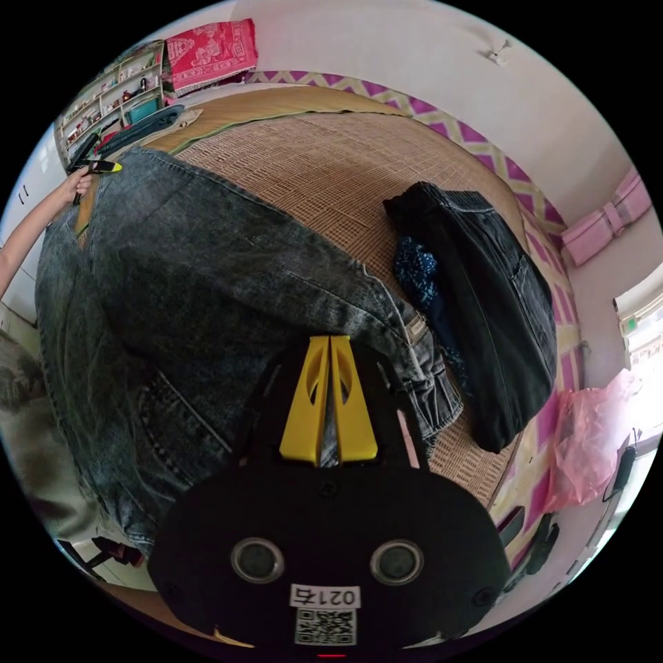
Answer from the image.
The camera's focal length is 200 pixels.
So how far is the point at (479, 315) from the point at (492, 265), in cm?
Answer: My estimate is 7.1 cm.
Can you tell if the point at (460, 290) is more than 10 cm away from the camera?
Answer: yep
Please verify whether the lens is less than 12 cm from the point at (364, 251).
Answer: nope
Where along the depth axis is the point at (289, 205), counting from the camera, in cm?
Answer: It's about 26.6 cm away.
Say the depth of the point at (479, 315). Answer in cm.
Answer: Approximately 20.5 cm.
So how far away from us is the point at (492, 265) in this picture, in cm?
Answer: Around 19.9 cm.
